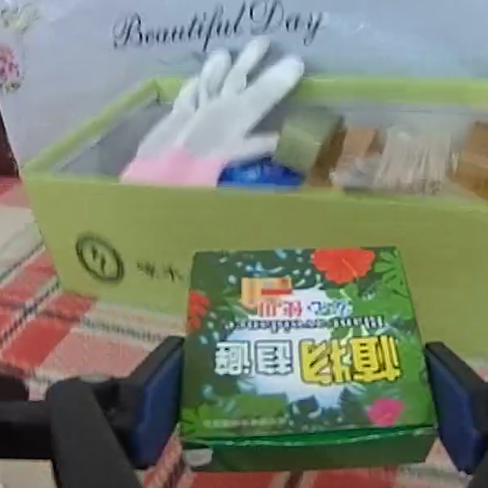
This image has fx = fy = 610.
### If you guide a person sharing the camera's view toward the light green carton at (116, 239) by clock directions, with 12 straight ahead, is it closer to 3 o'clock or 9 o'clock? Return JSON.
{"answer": "9 o'clock"}

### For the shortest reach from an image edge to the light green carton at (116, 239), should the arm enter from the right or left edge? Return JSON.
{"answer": "left"}

